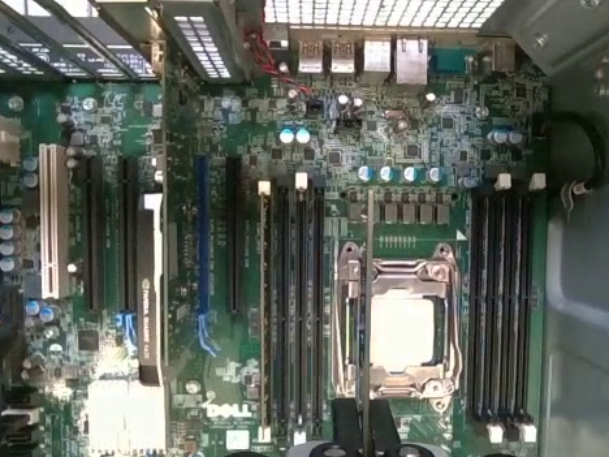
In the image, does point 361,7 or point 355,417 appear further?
point 361,7

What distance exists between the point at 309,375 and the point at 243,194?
113 millimetres

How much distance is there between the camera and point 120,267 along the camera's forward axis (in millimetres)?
296

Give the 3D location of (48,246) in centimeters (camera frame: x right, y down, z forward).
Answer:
(-14.2, 1.0, 28.8)

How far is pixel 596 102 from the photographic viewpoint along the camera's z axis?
25.4cm

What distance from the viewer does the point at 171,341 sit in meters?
0.24

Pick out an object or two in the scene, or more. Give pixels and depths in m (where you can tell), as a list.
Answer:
- ram [368, 277]
- square CPU socket [407, 331]: 0.297 m

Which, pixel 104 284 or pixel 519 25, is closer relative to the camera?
pixel 519 25

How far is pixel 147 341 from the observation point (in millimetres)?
233

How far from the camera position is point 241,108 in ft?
0.99

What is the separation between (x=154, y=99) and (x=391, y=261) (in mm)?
167

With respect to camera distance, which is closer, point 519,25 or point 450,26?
point 519,25

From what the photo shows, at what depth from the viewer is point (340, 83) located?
0.30 m

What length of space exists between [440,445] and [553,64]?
222mm

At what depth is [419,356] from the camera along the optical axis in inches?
11.70

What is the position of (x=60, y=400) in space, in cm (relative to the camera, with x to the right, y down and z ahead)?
(-14.5, 10.2, 30.2)

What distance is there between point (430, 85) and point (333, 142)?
0.217 ft

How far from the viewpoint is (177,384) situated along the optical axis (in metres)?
0.30
